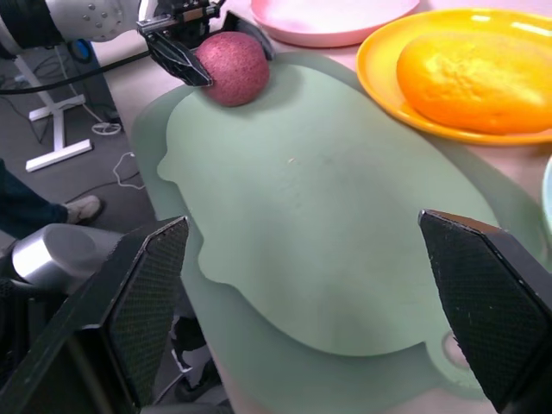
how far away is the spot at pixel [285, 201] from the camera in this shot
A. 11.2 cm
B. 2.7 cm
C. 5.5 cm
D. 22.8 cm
D.
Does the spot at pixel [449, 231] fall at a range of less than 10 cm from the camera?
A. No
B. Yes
B.
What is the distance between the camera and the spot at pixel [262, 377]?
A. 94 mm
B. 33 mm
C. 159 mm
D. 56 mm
C.
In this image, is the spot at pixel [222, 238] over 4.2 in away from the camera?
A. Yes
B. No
A.
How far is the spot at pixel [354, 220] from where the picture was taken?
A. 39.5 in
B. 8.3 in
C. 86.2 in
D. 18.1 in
B.
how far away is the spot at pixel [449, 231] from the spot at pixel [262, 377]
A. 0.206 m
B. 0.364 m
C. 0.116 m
C.
